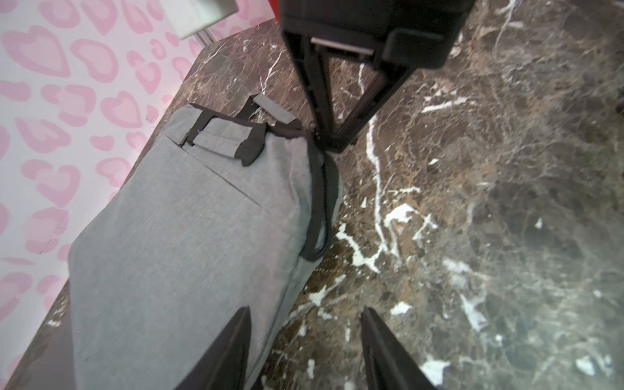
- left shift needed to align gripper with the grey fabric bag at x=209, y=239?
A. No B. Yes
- B
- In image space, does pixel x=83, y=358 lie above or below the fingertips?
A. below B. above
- A
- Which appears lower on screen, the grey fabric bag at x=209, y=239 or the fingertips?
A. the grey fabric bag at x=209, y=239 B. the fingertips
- B
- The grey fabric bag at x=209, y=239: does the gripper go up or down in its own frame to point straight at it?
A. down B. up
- A
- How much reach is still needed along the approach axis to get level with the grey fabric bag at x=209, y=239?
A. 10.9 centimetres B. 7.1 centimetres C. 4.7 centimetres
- A
